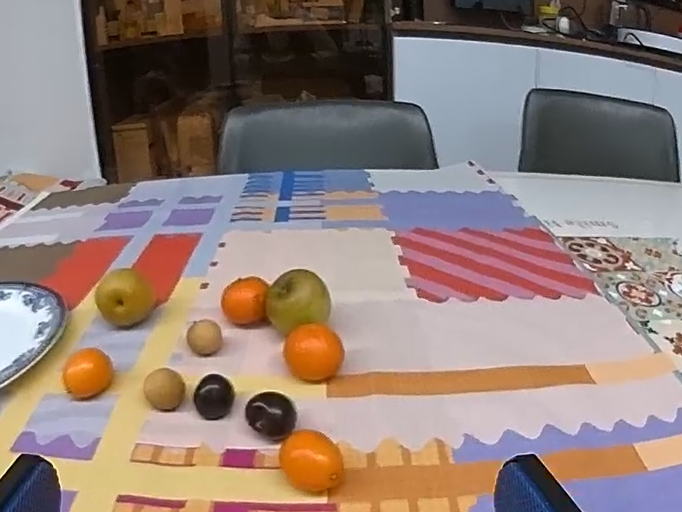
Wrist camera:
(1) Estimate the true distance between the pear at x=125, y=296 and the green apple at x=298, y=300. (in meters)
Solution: 0.141 meters.
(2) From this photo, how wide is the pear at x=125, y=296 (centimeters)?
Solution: 5.0 centimeters.
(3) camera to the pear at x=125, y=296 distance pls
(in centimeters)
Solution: 41.3 centimeters.
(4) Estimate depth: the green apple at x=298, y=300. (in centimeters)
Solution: 38.2 centimeters.
